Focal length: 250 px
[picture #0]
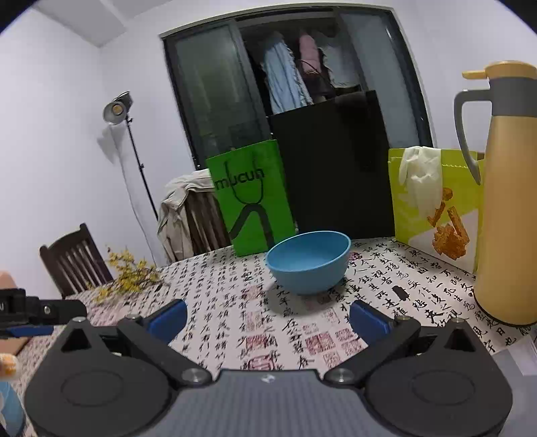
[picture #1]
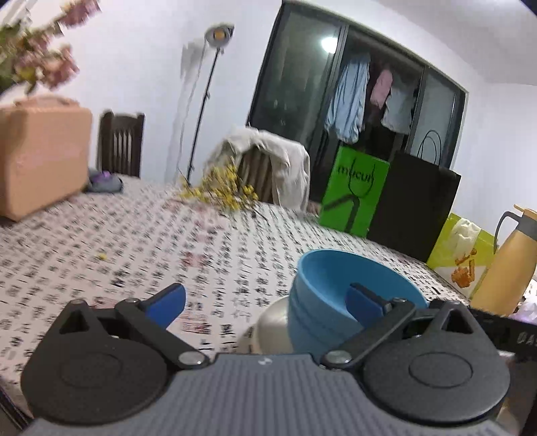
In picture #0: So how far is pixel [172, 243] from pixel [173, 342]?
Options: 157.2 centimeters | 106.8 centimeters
106.8 centimeters
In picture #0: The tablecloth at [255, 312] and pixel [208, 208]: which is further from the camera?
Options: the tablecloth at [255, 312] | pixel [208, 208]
pixel [208, 208]
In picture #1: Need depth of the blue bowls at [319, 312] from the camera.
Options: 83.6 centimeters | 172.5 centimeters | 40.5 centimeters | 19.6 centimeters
19.6 centimeters
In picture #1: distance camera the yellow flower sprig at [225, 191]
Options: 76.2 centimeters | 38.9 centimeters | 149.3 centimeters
76.2 centimeters
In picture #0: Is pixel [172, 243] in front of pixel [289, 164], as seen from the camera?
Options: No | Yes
No
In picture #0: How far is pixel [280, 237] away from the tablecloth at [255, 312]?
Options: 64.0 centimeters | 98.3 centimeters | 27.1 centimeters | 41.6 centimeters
27.1 centimeters
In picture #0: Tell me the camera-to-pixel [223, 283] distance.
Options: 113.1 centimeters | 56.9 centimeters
56.9 centimeters
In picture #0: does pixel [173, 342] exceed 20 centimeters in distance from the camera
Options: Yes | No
Yes
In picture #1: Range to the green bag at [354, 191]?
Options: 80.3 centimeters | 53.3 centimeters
80.3 centimeters
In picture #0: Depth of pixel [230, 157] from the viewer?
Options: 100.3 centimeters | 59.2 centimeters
59.2 centimeters
